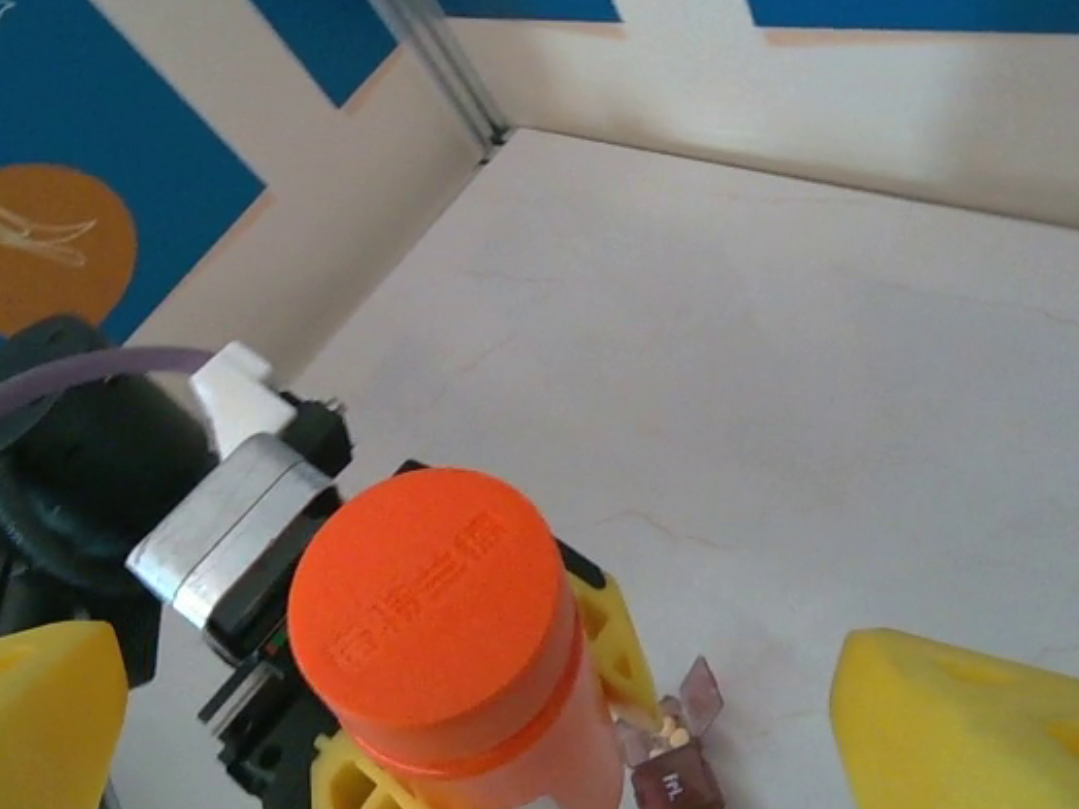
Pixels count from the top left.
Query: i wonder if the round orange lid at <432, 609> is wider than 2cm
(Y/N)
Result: Y.
